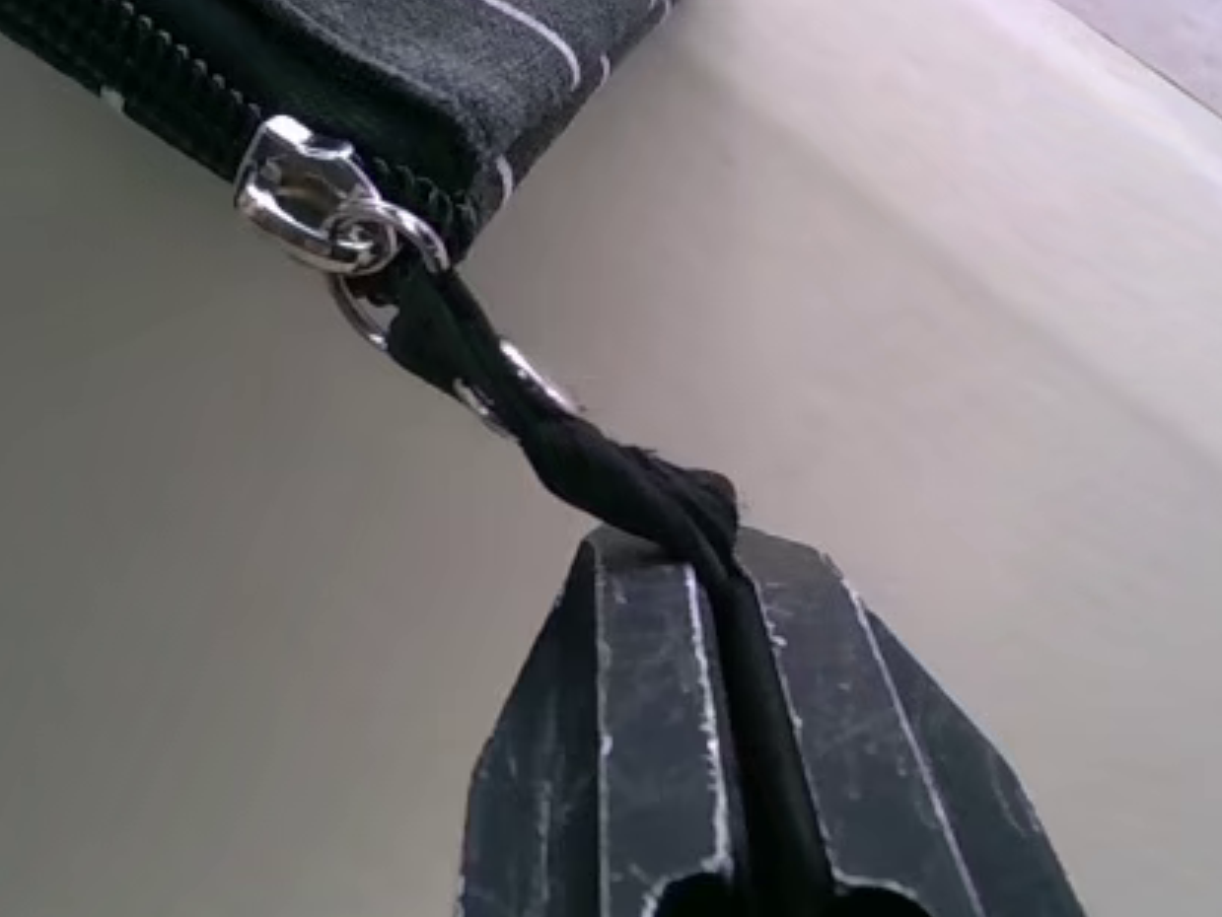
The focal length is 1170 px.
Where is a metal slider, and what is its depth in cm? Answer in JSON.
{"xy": [312, 202], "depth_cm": 9.0}
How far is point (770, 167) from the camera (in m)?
0.18
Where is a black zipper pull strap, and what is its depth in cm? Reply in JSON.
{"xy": [554, 439], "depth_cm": 8.1}
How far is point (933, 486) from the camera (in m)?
0.16
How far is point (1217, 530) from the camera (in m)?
0.17
